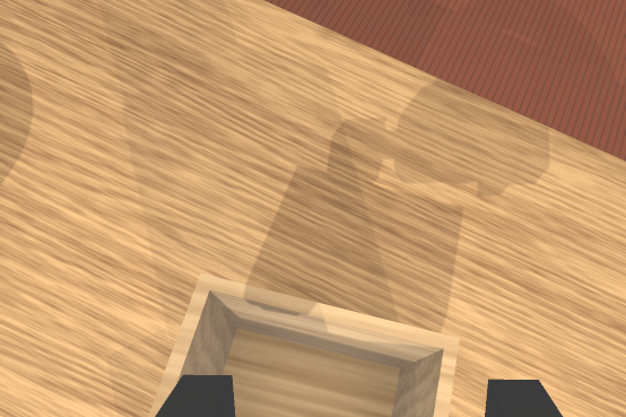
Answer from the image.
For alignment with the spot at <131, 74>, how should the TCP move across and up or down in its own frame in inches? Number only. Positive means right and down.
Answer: (-6.2, -4.2)
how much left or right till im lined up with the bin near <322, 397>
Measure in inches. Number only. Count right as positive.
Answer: -0.8
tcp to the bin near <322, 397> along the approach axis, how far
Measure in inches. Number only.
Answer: 4.1
